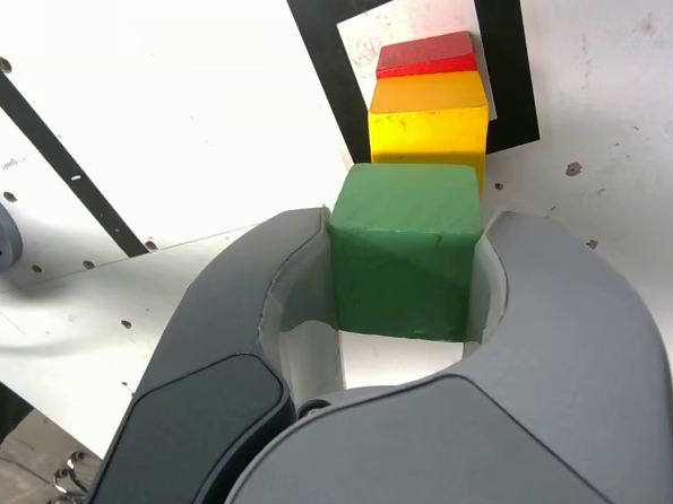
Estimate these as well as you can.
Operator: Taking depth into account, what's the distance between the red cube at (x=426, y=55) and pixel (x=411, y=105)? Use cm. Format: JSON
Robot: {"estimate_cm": 4.5}
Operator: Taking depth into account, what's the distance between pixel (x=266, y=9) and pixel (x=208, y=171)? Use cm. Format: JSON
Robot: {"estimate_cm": 10.1}
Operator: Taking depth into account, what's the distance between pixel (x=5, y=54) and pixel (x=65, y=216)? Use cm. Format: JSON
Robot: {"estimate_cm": 11.0}
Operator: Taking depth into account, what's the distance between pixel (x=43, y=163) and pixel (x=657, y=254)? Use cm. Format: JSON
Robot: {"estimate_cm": 38.8}
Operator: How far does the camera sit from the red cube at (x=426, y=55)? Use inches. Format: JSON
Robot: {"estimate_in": 7.3}
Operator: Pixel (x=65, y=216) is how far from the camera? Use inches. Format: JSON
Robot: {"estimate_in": 12.3}
